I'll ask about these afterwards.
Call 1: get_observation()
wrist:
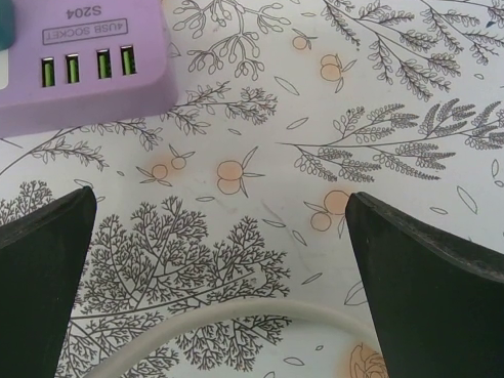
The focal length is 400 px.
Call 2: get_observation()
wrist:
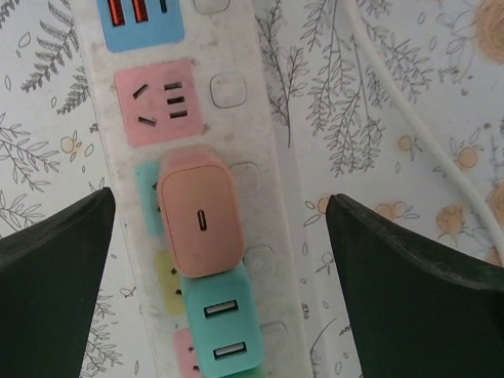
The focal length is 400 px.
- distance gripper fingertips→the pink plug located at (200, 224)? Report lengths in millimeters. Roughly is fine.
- 12 mm
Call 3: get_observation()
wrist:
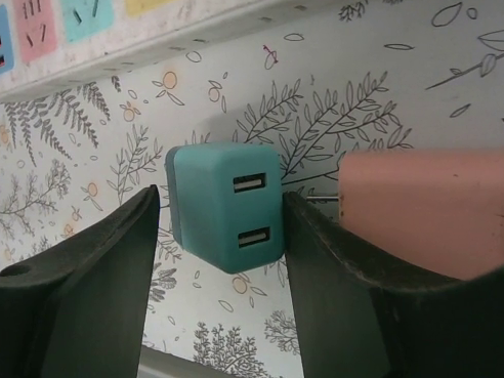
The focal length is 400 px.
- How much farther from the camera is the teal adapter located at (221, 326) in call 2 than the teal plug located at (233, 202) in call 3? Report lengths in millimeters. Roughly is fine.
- 23 mm
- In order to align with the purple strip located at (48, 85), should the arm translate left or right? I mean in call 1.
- left
